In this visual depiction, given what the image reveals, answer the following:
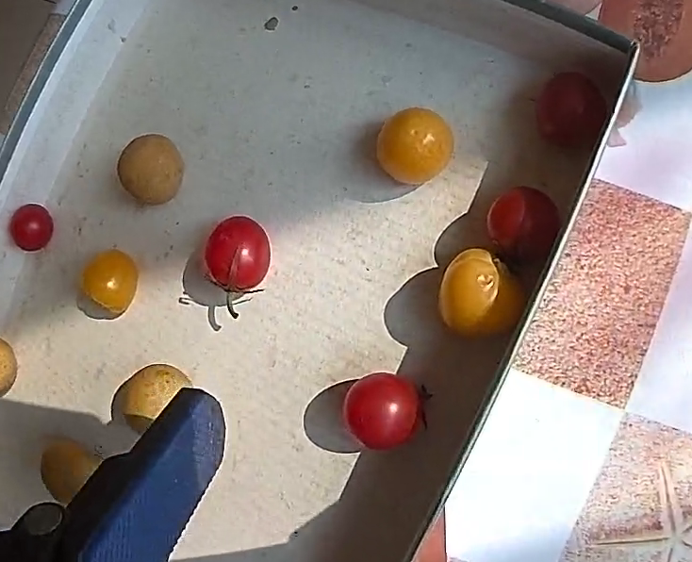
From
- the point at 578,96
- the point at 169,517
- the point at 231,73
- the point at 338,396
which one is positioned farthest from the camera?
the point at 231,73

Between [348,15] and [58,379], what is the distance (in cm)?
18.7

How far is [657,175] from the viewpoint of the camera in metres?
0.163

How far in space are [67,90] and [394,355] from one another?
17.6 centimetres

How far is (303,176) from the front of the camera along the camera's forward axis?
19.7cm

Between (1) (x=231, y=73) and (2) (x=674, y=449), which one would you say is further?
(1) (x=231, y=73)

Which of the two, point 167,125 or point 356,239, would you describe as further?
point 167,125

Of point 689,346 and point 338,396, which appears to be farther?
point 338,396

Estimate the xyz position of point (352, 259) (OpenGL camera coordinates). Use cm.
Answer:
(0.2, 0.7, -18.9)

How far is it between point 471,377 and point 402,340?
0.025m

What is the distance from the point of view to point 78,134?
9.30 inches

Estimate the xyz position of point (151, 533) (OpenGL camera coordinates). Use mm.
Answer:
(-34, -42, -88)

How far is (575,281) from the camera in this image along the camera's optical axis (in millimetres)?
169

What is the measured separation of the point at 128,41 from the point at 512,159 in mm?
177

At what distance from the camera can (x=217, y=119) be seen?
0.211 meters

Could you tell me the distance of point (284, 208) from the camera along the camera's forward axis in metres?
0.198

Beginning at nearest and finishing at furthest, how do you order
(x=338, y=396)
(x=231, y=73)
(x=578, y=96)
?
(x=578, y=96) < (x=338, y=396) < (x=231, y=73)

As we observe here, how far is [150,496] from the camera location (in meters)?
0.089

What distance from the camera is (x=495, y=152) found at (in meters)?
0.178

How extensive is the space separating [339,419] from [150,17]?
7.36 inches

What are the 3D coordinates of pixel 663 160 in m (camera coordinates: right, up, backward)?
(0.100, 0.038, -0.162)

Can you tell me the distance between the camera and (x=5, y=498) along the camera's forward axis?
0.233m

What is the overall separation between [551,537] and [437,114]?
0.138 meters
